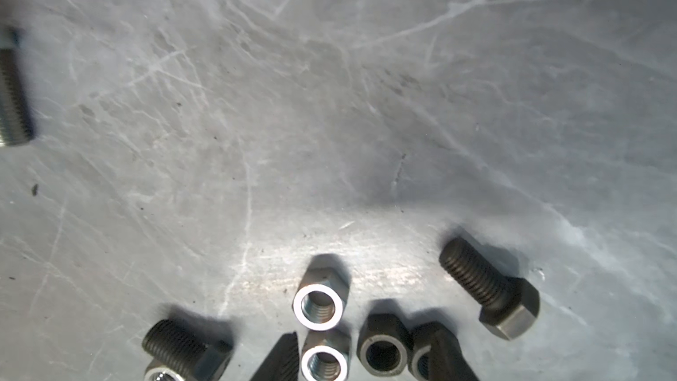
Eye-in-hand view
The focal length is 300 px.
Q1. Would moving the black bolt at pixel (171, 344) rightward in the camera view bring it horizontally closer to the small silver nut at pixel (324, 361)?
A1. yes

Q2. With image x growing to the right, if the target is the small silver nut at pixel (324, 361) and the gripper is at the black bolt at pixel (171, 344), is the error (target x minus gripper x) negative or positive?
A2. positive

